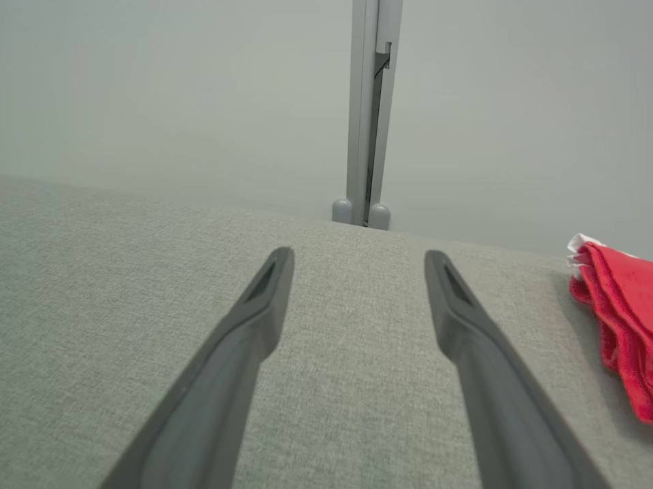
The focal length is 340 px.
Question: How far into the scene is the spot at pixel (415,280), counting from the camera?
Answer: 0.251 m

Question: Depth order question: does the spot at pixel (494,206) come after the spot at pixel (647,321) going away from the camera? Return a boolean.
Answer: true

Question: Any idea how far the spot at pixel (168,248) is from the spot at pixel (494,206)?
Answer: 0.481 m

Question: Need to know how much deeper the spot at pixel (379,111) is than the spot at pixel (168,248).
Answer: 0.234 m

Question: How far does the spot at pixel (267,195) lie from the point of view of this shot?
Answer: 0.642 m

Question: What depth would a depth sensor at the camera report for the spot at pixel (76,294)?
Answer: 0.233 m

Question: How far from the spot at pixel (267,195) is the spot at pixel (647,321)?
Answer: 0.578 m

